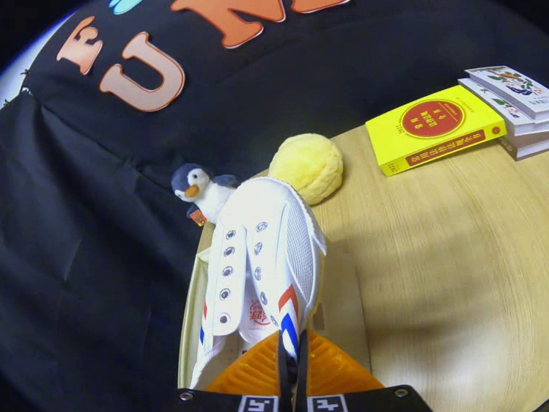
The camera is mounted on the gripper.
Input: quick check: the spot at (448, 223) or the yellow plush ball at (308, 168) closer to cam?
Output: the spot at (448, 223)
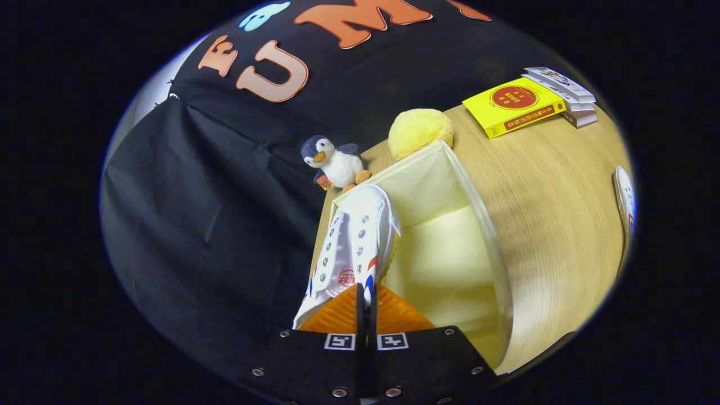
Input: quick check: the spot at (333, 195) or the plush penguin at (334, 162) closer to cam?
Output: the plush penguin at (334, 162)
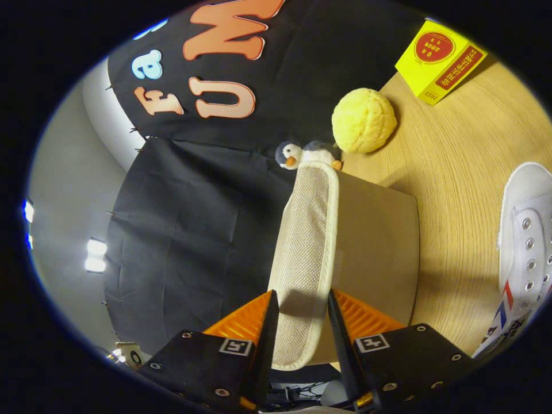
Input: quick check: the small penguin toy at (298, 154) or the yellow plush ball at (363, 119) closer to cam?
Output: the yellow plush ball
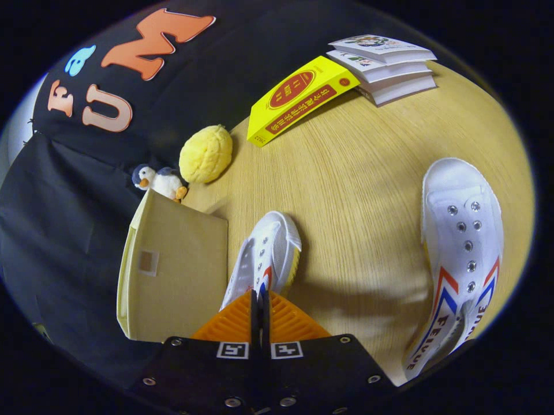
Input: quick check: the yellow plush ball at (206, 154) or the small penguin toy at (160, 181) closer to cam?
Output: the yellow plush ball
